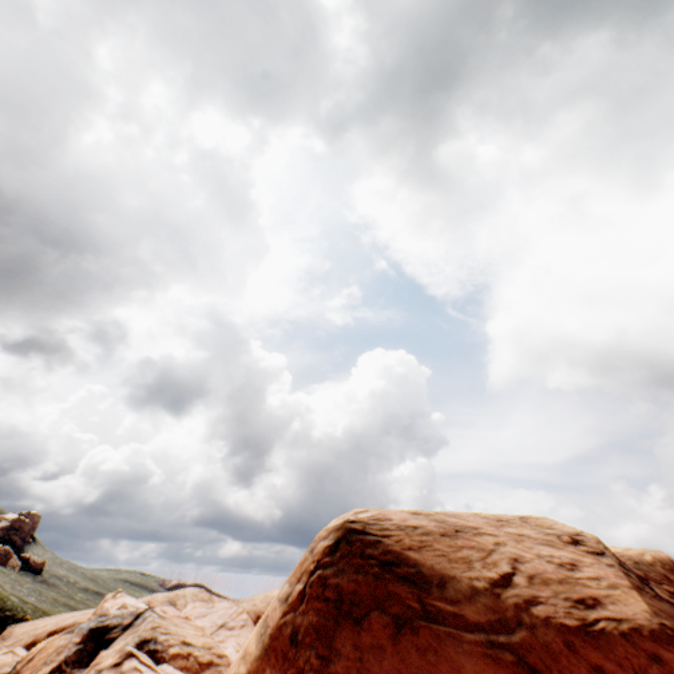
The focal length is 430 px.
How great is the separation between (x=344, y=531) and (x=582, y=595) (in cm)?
557

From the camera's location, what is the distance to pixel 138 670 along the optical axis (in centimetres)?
1078

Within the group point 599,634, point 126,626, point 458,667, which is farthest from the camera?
point 126,626

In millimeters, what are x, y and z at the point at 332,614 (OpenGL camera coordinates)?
(-71, -6150, -9519)

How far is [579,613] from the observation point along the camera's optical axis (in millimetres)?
9179

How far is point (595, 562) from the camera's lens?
1163 cm

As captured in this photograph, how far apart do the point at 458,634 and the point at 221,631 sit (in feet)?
65.5

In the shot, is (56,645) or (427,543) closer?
(427,543)

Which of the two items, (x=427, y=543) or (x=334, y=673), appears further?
(x=427, y=543)

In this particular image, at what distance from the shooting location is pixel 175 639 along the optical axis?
18230 mm

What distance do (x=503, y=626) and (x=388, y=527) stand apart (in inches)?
131

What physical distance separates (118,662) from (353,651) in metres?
6.58

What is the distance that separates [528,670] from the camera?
8064mm

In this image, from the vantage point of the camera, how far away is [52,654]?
64.0ft

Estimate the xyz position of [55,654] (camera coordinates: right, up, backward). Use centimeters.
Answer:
(-1174, -1350, -1868)

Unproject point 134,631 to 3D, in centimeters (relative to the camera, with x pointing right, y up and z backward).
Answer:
(-854, -1271, -1880)

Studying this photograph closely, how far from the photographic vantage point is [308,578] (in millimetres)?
10435

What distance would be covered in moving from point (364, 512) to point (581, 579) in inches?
217

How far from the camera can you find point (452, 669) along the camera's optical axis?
8.08 meters

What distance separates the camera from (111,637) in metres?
19.4

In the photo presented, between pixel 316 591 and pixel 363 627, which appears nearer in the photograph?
pixel 363 627

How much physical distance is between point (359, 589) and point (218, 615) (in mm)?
19806

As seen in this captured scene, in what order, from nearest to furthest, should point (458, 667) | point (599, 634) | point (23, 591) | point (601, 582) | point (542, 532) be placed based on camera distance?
point (458, 667)
point (599, 634)
point (601, 582)
point (542, 532)
point (23, 591)
